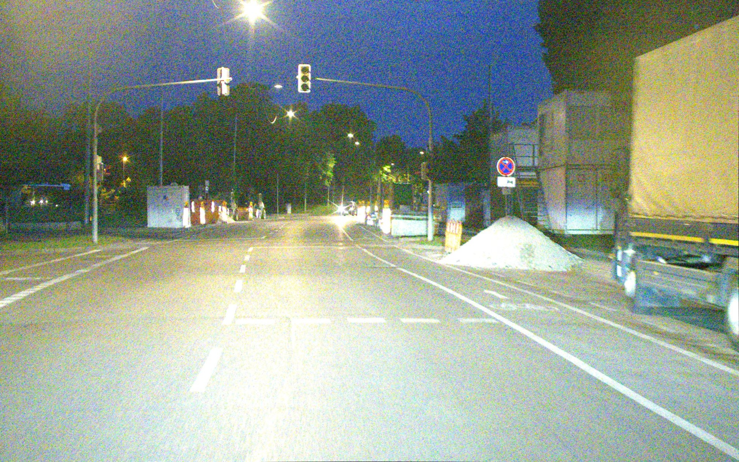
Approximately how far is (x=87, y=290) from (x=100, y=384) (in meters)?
12.3

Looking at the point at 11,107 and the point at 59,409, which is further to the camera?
the point at 11,107

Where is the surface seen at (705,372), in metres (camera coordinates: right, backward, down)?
(3.21, -12.48, 1.37)

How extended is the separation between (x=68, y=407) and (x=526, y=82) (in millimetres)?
33499

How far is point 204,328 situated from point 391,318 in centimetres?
263

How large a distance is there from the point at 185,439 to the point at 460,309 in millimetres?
10500

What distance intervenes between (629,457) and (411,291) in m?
14.3

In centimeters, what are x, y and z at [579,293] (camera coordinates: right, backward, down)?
(371, -2307, 118)

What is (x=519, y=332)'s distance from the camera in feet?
51.5

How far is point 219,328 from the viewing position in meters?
16.2

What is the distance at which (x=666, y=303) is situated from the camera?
1843 centimetres

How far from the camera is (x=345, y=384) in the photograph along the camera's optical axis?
1123 centimetres

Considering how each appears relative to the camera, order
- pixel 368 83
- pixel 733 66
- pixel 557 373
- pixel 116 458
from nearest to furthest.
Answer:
1. pixel 116 458
2. pixel 557 373
3. pixel 733 66
4. pixel 368 83

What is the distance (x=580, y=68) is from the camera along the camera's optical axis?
5913 centimetres

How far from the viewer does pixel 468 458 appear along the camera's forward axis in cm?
790

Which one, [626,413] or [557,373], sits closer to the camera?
[626,413]

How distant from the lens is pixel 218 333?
15479 mm

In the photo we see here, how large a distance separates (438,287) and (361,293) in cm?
213

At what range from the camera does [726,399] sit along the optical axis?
10.7 meters

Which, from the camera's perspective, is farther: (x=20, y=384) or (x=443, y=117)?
(x=443, y=117)

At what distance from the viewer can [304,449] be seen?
8313 millimetres

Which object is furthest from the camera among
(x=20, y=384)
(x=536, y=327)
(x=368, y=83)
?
(x=368, y=83)

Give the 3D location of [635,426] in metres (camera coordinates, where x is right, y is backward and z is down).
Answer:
(1.88, -9.25, 1.39)
